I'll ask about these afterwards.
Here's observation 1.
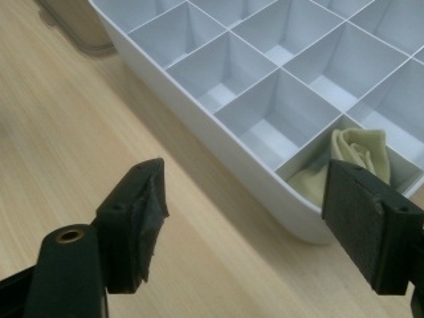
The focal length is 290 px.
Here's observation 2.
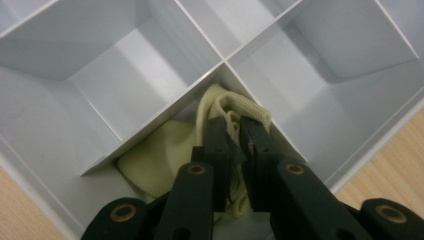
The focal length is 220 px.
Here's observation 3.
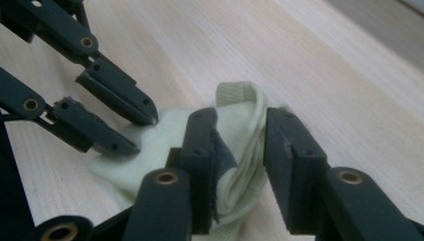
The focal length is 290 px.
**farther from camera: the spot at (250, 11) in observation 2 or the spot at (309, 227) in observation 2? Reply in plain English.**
The spot at (250, 11) in observation 2 is deeper.

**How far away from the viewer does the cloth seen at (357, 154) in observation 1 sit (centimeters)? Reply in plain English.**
About 18.2 cm.

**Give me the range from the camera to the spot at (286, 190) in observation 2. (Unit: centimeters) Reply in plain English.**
It's 5.6 cm away.

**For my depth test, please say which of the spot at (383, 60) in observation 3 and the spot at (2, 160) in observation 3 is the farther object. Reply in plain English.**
The spot at (2, 160) in observation 3 is the farther one.

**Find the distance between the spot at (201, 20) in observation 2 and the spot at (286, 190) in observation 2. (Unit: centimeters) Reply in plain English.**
approx 12.8 cm

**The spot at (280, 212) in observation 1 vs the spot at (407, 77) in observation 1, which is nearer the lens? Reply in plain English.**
The nearer one is the spot at (280, 212) in observation 1.

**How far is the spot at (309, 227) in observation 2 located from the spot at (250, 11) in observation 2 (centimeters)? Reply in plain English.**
It comes to 14.6 cm.

